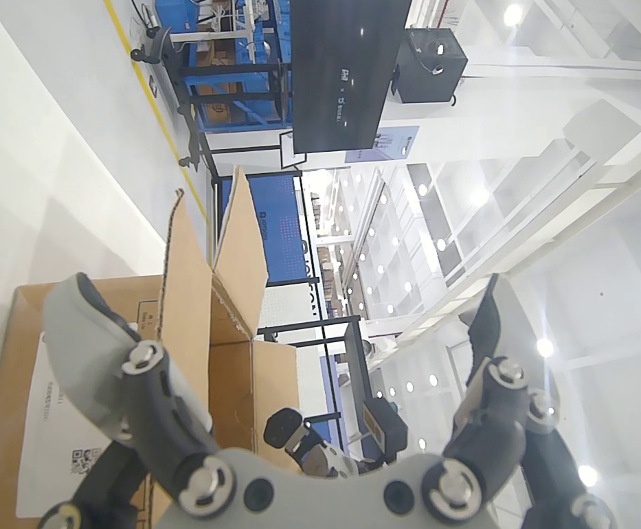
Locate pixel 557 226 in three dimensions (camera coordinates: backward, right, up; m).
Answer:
(-4.270, 3.205, 0.516)

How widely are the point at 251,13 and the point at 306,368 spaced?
3116 millimetres

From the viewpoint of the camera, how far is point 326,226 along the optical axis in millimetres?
6178

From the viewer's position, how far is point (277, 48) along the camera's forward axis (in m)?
3.00

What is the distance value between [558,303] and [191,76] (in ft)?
16.78

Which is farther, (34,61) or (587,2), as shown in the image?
(587,2)

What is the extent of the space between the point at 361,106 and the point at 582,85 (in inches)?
113.30

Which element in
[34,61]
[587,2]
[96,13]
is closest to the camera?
[34,61]

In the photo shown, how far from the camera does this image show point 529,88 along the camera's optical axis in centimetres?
366.7

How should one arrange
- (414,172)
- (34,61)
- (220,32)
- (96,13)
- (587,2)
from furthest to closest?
(414,172) → (587,2) → (220,32) → (96,13) → (34,61)

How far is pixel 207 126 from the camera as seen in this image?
10.819 feet

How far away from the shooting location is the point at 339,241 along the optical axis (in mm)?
6174

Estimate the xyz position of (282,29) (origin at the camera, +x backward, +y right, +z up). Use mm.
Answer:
(-3070, -361, 2241)

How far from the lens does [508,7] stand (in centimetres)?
398.1

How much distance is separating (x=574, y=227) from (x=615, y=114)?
1.44m

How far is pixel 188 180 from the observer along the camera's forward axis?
3.04 metres

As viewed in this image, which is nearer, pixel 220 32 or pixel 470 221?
pixel 220 32

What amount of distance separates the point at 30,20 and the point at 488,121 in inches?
156.80

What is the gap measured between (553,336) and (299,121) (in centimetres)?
438.2

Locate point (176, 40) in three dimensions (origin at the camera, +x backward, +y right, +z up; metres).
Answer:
(-2.465, -1.100, 1.710)

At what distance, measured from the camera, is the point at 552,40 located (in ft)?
12.48

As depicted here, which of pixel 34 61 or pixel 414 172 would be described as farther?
pixel 414 172

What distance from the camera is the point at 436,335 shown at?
5920 millimetres
